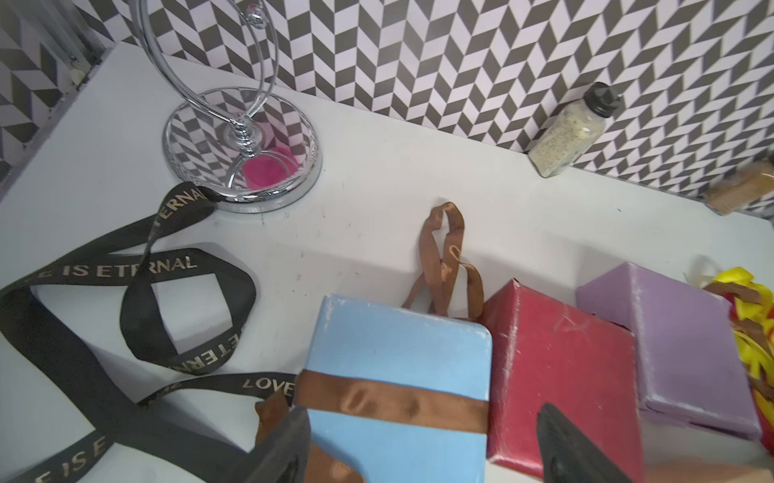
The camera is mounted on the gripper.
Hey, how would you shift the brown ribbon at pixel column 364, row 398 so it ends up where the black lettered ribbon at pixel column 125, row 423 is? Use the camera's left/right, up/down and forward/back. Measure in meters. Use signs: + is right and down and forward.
-0.180, +0.027, +0.018
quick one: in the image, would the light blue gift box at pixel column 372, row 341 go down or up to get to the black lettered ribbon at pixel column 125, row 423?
down
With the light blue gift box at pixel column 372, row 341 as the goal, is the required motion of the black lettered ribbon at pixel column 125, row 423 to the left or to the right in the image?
right
